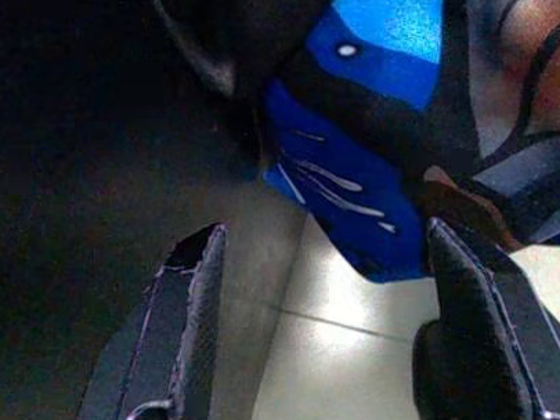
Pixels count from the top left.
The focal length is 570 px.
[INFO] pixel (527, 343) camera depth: 3.1 inches
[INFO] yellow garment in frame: no
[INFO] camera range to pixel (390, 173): 8.4 inches
